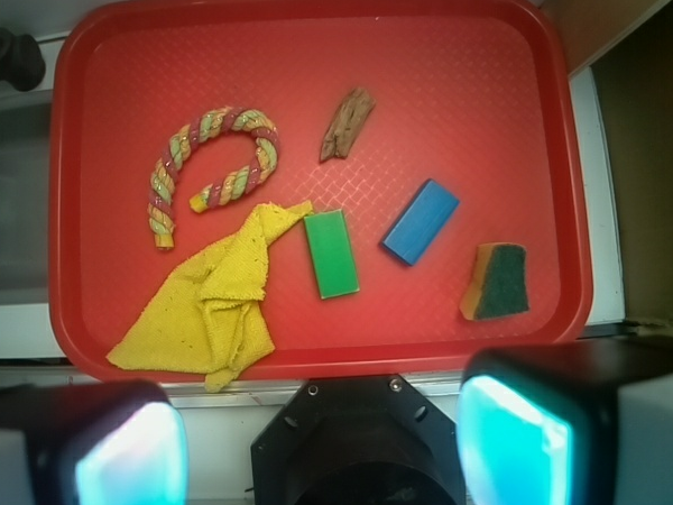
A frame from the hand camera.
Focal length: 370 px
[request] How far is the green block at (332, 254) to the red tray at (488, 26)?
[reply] 23.1 cm
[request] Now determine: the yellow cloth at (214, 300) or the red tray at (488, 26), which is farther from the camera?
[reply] the red tray
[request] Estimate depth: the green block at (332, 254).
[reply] 26.2 cm
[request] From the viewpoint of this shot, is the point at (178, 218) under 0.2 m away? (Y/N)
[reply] N
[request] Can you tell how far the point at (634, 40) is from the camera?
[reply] 26.2 cm
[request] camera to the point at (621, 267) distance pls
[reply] 29.4 cm
